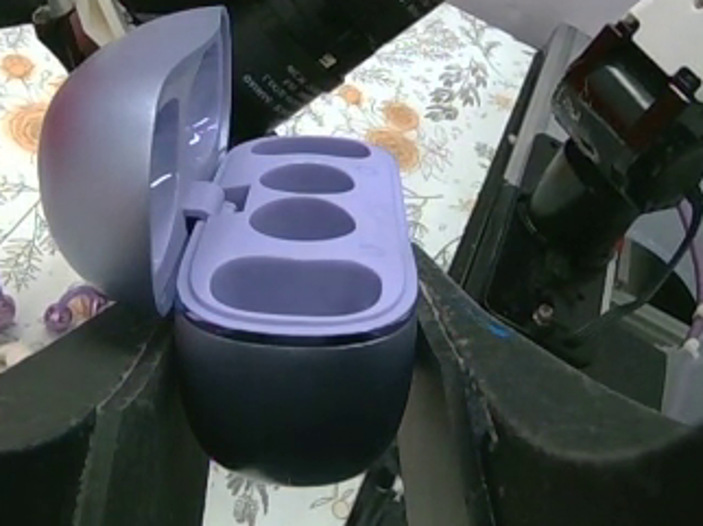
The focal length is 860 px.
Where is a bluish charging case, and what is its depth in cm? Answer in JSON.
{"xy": [269, 243], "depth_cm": 9.9}
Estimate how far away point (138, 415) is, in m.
0.080
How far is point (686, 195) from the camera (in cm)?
47.4
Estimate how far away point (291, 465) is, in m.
0.091
